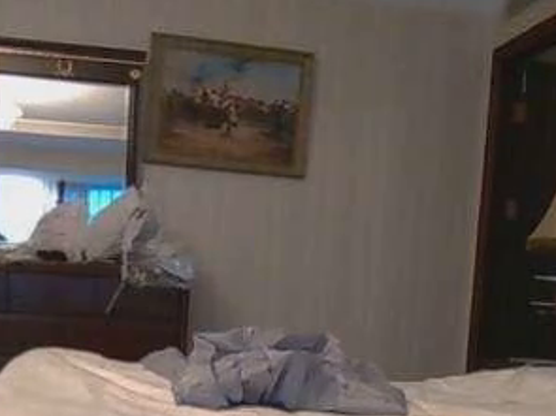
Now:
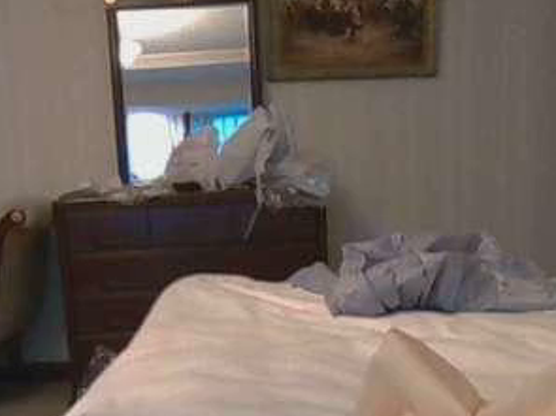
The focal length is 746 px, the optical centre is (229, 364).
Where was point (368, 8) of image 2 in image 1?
[244, 108]
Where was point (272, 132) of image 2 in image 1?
[142, 212]
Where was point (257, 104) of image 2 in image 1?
[130, 182]
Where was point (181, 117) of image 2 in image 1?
[55, 184]
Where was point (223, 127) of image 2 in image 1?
[97, 199]
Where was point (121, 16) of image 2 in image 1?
[1, 79]
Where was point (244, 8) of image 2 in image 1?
[125, 90]
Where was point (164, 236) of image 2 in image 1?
[23, 302]
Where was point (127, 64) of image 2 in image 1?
[3, 126]
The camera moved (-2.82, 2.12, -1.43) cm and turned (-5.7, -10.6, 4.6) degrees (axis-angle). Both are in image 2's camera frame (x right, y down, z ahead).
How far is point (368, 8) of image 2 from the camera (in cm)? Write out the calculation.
In image 1: (244, 108)
Lens distortion: small
With the camera's turn undone = (244, 108) rotated by (5.7, 10.6, -4.6) degrees = (362, 10)
Parallax in x = 362 - 368 = -6 px, too small to triangulate
Depth by eye ≈ 330.6 cm
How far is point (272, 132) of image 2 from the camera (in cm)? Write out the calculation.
In image 1: (142, 212)
Lens distortion: small
With the camera's turn undone = (142, 212) rotated by (5.7, 10.6, -4.6) degrees = (265, 136)
Parallax in x = 265 - 272 = -7 px, too small to triangulate
Depth by eye ≈ 302.7 cm
